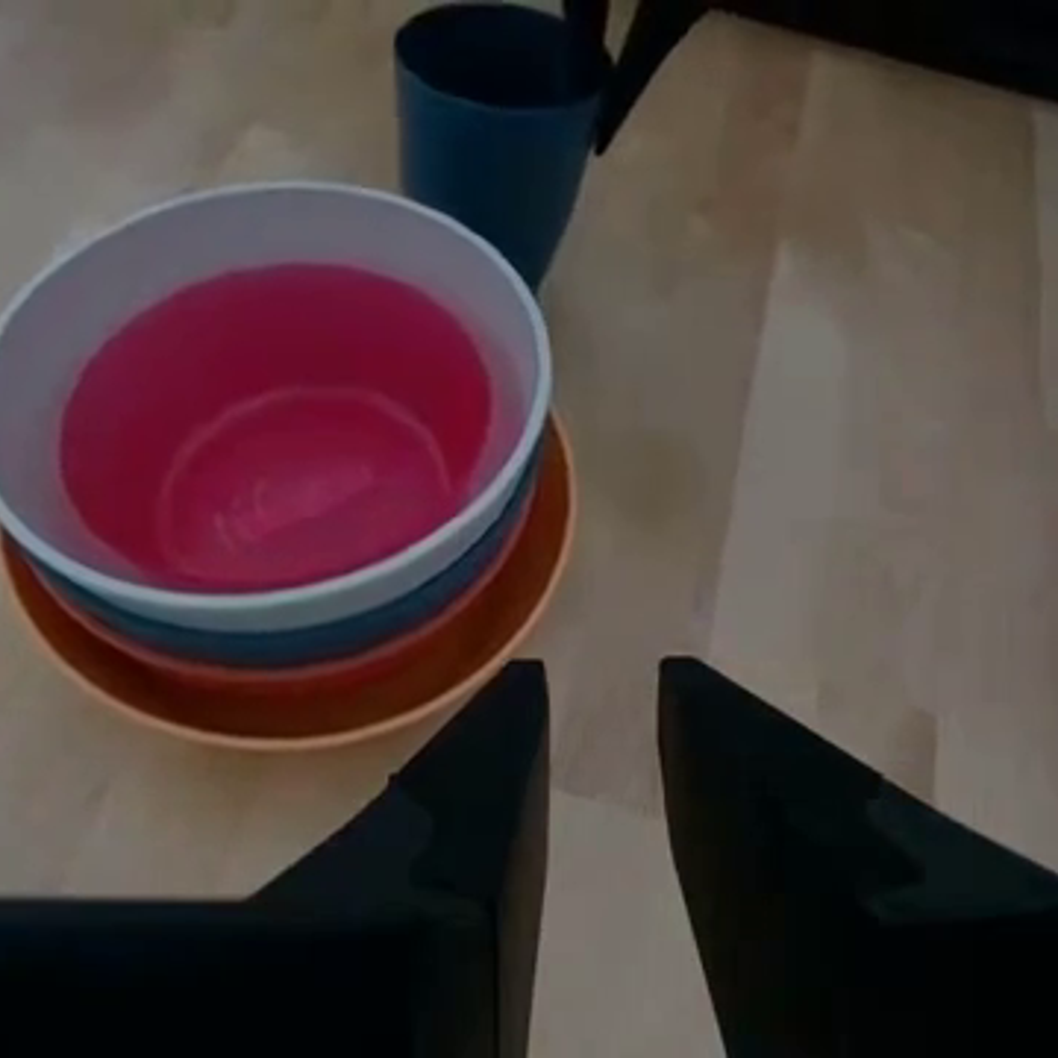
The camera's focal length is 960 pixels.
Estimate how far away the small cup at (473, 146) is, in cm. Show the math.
True span ≈ 6.7 cm
Edges: (401, 146), (589, 146)
Apparent span = 589 - 401 = 188 px
Depth = focal length · true span / apparent span = 960 · 6.7 / 188 = 34.2 cm
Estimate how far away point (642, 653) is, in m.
0.343
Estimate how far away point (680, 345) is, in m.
0.424
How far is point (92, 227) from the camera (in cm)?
42.2
